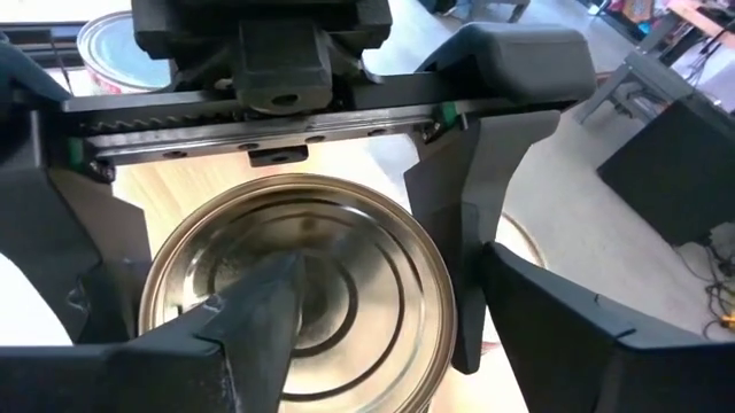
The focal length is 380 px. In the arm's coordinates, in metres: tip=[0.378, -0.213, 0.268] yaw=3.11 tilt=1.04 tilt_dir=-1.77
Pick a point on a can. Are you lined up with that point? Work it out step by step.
Can: at (379, 311)
Going straight down, the gripper lands at: (401, 270)
Error right in the picture ≈ -0.006 m
Error up in the picture ≈ -0.011 m
Picture right, in the arm's axes = (cos(yaw), sin(yaw)) = (cos(3.11), sin(3.11)) = (-1.000, 0.032)
Picture up, in the arm's axes = (-sin(yaw), cos(yaw)) = (-0.032, -1.000)
Move = error right · picture right + error up · picture up = -0.006 · (-1.000, 0.032) + (-0.011) · (-0.032, -1.000) = (0.006, 0.011) m
New position = tip + move = (0.378, -0.213) + (0.006, 0.011) = (0.384, -0.202) m
Length of the move = √(0.006² + 0.011²) = 0.013 m
Lined up (within 0.02 m)? 0.013 < 0.02, so yes
